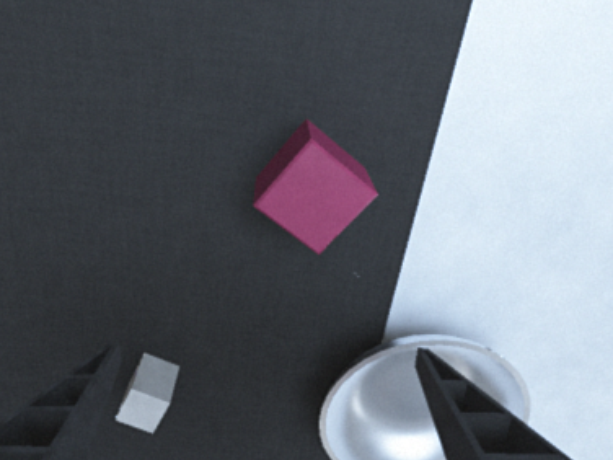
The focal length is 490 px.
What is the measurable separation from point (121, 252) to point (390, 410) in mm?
166

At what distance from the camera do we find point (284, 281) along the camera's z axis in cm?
23.5

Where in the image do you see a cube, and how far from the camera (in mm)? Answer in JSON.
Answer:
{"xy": [313, 188], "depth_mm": 180}

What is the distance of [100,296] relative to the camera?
0.233 metres

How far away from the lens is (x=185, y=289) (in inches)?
9.22

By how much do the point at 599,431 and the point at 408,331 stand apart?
5.38 inches

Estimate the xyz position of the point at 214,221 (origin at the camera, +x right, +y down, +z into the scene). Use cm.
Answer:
(-4.2, -0.4, 21.9)

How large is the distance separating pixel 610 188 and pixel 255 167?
15.5 cm

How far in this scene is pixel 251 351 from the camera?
253 millimetres

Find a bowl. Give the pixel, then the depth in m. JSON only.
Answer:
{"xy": [395, 413], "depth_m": 0.271}

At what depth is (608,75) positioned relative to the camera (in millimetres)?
204

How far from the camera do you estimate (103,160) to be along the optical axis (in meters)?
0.204

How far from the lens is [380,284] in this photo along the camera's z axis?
0.784ft

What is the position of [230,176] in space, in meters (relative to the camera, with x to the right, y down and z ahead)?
(-0.033, -0.023, 0.211)

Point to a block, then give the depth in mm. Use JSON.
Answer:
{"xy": [149, 393], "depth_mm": 229}

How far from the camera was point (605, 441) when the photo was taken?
0.295m

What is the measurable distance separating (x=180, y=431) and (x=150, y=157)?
0.535 ft
